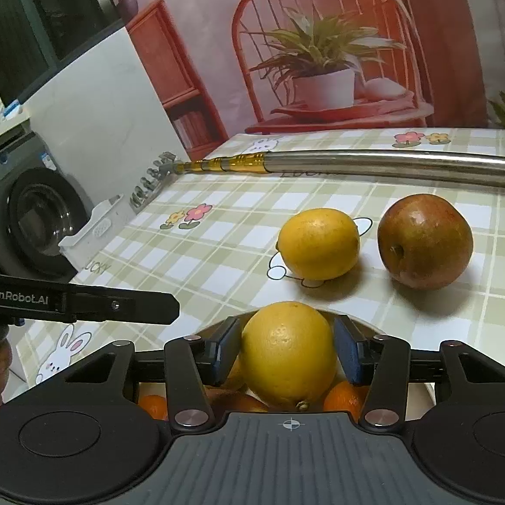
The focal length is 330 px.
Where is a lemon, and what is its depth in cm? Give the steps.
Position in the image: (320, 240)
Edge pixels: (277, 244), (359, 244)
Apparent span = 359 - 277 = 82 px
Real span: about 6.2 cm
Depth = focal length * real span / apparent span = 330 * 6.2 / 82 = 25.0 cm
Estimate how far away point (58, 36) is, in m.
1.145
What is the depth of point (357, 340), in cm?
11.1
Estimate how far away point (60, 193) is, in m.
1.219
